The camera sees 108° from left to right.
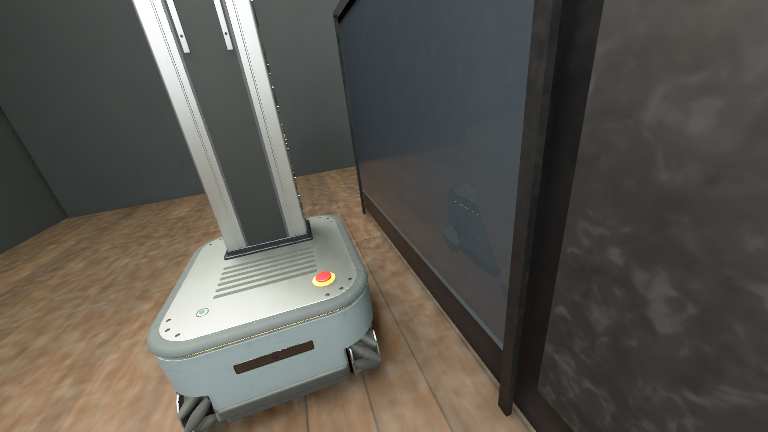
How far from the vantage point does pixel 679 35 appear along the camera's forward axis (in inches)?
7.98

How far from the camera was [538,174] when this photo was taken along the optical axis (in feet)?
1.154

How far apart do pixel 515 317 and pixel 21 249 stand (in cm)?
249.0

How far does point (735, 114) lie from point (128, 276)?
1.663 meters

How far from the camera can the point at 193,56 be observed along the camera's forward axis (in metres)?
0.556

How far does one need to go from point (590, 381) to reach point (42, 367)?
128.6 cm

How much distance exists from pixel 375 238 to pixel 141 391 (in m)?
0.854

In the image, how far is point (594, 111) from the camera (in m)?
0.270

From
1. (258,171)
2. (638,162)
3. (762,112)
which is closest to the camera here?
(762,112)

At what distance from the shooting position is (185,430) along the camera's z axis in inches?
20.88

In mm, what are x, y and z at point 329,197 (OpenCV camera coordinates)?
(-351, -119, 1825)

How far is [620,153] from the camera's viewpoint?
0.257m

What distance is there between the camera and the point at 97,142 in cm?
191.1

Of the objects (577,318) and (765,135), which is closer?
(765,135)

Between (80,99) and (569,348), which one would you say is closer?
(569,348)

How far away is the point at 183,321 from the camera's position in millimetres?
520

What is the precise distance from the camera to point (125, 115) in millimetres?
1906

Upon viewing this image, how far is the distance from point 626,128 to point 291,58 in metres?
2.310

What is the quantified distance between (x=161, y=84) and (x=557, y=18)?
7.959 ft

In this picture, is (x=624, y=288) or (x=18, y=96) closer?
(x=624, y=288)

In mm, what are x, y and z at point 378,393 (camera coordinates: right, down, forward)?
(-12, 384, 613)

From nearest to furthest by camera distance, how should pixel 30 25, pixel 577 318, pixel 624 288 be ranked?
pixel 624 288
pixel 577 318
pixel 30 25

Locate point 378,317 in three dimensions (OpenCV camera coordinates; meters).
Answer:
(-0.016, 0.293, 0.818)
